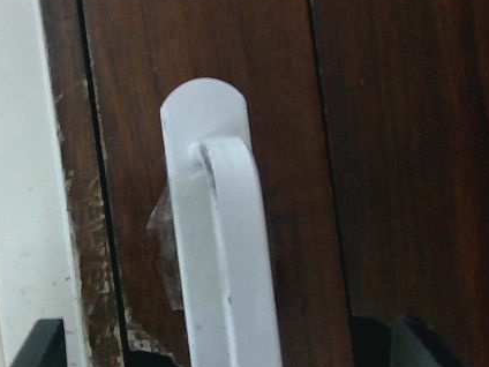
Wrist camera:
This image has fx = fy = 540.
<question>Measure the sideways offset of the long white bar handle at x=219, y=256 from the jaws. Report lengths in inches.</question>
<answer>0.1 in left</answer>
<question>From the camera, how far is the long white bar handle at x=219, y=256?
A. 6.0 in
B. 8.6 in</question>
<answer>A</answer>
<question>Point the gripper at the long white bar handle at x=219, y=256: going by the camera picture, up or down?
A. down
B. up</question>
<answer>B</answer>
